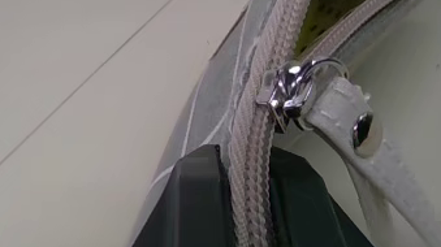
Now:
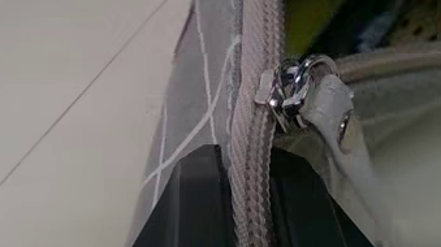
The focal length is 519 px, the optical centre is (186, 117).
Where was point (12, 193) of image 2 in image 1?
[64, 122]
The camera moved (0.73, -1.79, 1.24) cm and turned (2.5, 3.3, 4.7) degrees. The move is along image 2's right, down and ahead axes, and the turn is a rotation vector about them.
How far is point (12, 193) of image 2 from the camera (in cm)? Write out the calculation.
Same point in image 1: (64, 122)
Lens distortion: small
Without the rotation = (64, 122) rotated by (-2.5, -3.3, -4.7) degrees = (34, 156)
Shift in y = 156 - 193 = -37 px
Pixels from centre = 156 - 117 = 39 px
Depth = (focal length * move down - pixels from centre * move ahead) / shift = (519 * (-1.79) - 39 * 1.24) / (-37) = (-929.01 - 48.36) / (-37) = -977.37 / (-37) = 26.4 cm
